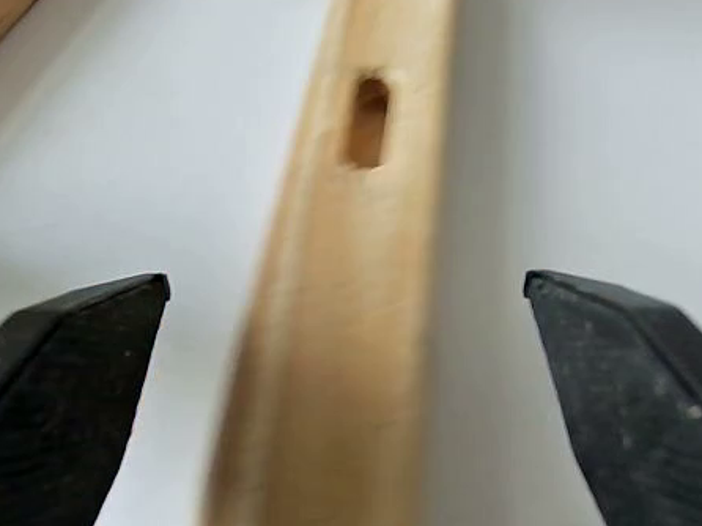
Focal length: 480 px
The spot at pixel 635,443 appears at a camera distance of 63 millimeters.
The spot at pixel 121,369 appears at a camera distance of 82 millimeters.
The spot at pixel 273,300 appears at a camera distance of 99 millimeters.
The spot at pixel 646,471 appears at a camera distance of 61 millimeters.
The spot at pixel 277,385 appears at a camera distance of 91 millimeters.
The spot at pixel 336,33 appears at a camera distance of 132 millimeters.
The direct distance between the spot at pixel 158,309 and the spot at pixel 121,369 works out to 14 millimeters.
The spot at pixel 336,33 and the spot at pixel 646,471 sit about 122 millimeters from each other.
